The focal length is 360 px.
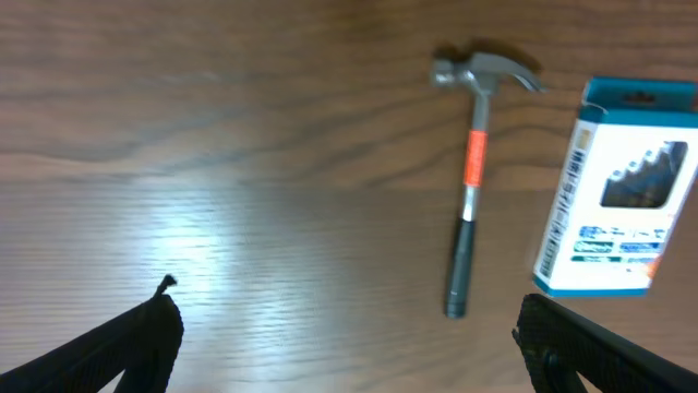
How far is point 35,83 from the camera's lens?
19.0 cm

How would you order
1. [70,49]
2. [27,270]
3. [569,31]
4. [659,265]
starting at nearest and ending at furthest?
[70,49], [569,31], [27,270], [659,265]

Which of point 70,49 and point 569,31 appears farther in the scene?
point 569,31

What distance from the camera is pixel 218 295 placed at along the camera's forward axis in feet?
0.810

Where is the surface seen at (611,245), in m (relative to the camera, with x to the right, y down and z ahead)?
(0.180, 0.034, 0.237)

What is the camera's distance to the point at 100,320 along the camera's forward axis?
24.6cm

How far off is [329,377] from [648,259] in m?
0.249

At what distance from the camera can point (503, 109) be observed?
22.0 centimetres

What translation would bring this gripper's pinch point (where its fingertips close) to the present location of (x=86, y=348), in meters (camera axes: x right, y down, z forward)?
(-0.047, -0.007, -0.031)

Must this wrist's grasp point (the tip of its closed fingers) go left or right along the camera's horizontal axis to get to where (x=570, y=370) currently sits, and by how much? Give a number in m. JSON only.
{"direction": "right", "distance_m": 0.049}

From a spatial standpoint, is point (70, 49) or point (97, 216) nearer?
point (70, 49)

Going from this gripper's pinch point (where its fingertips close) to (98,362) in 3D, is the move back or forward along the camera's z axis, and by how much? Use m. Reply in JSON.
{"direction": "back", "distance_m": 0.030}

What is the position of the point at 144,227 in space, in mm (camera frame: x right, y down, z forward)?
(-128, 21, 224)

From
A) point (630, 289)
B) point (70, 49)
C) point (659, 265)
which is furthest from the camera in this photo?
point (659, 265)

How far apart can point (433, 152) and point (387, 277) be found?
0.312 feet

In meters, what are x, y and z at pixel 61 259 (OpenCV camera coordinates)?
(-0.184, 0.042, 0.227)

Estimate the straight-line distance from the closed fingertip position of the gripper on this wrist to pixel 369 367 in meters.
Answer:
0.216

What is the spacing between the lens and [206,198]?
222 mm

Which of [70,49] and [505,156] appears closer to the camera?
[70,49]

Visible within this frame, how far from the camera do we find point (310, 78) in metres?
0.203

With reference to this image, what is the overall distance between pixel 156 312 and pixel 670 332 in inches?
15.72

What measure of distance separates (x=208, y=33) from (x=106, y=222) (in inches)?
5.25

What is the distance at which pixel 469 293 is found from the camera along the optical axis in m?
0.266

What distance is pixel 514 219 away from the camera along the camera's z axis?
0.248 metres

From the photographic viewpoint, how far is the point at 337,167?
223 millimetres

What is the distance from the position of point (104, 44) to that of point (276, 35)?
91 millimetres

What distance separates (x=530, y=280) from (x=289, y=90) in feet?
0.731
